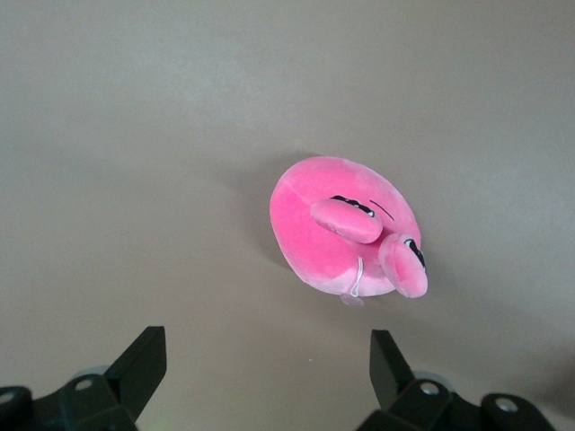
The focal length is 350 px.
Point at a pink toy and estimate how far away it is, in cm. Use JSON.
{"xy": [346, 229], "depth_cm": 28.5}
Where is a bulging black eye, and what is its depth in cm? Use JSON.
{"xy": [410, 242], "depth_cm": 31.0}
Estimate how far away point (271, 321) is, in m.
0.496
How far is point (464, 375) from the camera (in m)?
0.488
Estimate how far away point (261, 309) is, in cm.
49.5
